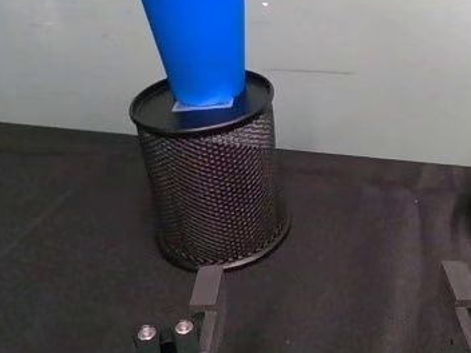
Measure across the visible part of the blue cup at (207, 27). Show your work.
Real size ≈ 5.2 cm
Edge pixels: (150, 27), (245, 27)
Size in pixels = 245 - 150 = 95 px
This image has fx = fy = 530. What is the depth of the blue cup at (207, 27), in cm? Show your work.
Depth = focal length × real size / size in pixels = 530 × 5.2 / 95 = 29.0 cm
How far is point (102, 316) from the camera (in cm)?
29.5
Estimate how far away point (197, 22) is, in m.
0.278
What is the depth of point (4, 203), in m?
0.401
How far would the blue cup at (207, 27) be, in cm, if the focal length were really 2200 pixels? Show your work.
Depth = focal length × real size / size in pixels = 2200 × 5.2 / 95 = 120.4 cm
